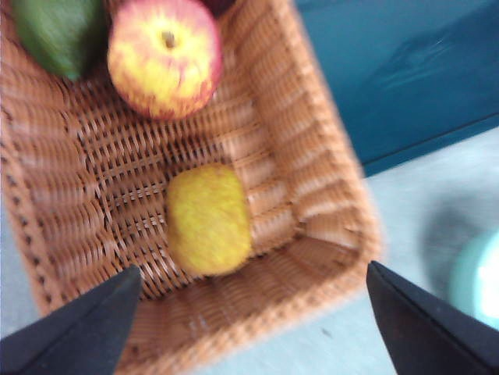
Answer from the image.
Q: from the fingertips, is the yellowish fruit under 200 millimeters away
A: yes
Q: sideways + vertical offset from gripper axis to the green fruit
(Unit: mm)
A: 121 millimeters to the left / 84 millimeters up
Q: In gripper-forward terms, how far away is the wicker basket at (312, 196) from the tips in mm?
A: 128 millimeters
